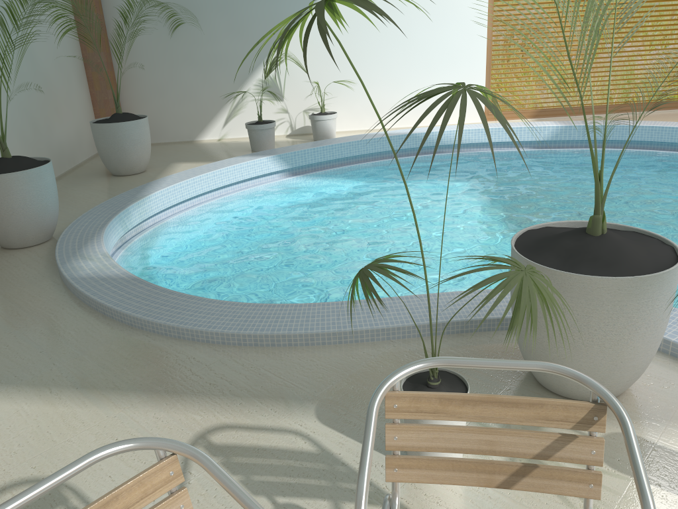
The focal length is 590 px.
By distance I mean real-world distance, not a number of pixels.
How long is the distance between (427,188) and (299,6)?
3.50 meters

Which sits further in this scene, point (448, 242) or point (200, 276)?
point (448, 242)

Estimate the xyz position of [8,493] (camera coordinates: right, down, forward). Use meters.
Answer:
(-1.24, 0.90, 2.21)

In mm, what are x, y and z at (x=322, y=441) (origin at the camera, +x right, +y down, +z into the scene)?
(-66, 757, 2384)

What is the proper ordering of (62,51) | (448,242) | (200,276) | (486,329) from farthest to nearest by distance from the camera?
1. (62,51)
2. (448,242)
3. (200,276)
4. (486,329)

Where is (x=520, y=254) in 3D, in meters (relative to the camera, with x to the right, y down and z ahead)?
(0.77, 0.00, 2.49)

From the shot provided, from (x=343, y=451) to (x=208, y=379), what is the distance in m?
0.86

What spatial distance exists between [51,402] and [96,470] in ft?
2.01

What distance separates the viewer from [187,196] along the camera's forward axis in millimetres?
6377

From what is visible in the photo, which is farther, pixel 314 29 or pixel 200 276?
pixel 314 29

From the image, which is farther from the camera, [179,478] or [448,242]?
[448,242]

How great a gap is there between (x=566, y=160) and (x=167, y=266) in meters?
5.30

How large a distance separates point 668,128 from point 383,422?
6943 mm

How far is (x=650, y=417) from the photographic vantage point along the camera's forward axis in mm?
2403

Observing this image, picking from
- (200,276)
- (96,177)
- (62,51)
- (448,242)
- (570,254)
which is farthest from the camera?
(62,51)

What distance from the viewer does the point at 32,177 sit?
4590mm

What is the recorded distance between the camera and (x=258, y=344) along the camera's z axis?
311 centimetres

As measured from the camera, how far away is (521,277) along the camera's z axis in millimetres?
1805

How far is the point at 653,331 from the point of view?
2.29 metres

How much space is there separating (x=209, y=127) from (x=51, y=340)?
6.02 m

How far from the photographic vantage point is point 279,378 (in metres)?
2.82

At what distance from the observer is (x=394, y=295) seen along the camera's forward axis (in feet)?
13.7

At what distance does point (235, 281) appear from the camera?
15.0 ft
